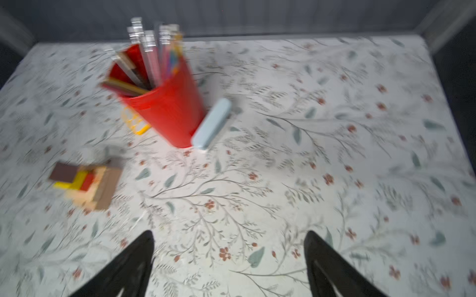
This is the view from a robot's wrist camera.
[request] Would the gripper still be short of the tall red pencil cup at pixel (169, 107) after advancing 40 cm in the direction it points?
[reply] No.
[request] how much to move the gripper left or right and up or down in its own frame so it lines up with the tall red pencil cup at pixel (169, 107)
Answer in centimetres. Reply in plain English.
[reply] It's 8.4 cm left and 2.4 cm up in the gripper's frame.
